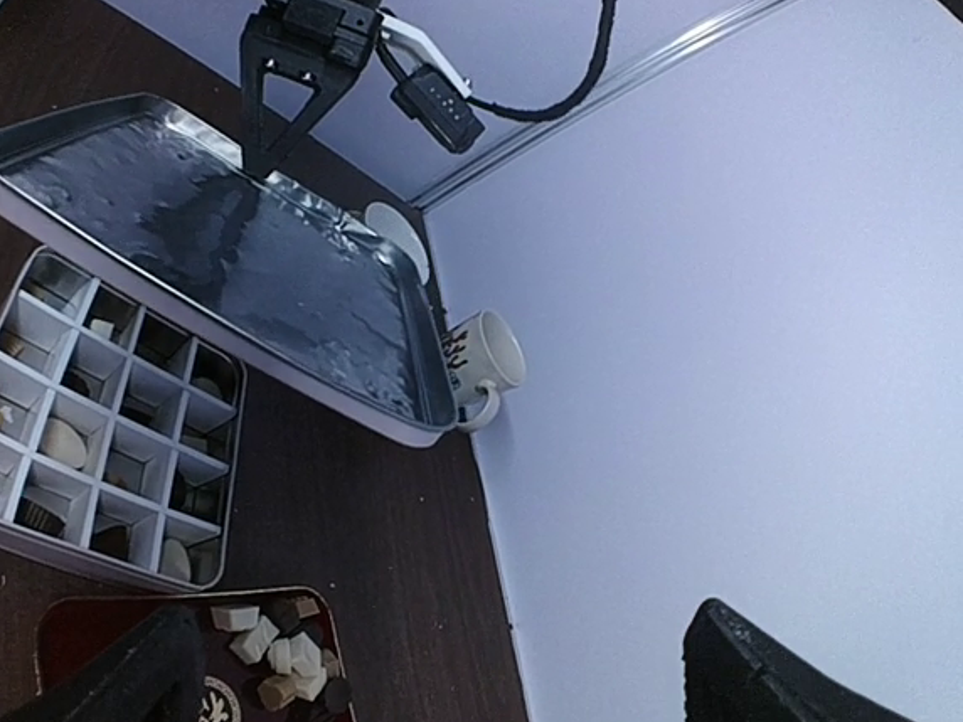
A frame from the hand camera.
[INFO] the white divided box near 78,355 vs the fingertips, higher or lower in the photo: higher
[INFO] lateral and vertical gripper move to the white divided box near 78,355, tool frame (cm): 23.2 left, 5.2 down
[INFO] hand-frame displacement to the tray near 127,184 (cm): 12.3 left, 6.4 up, 14.4 forward
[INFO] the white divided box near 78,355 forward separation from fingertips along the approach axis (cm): 22.7
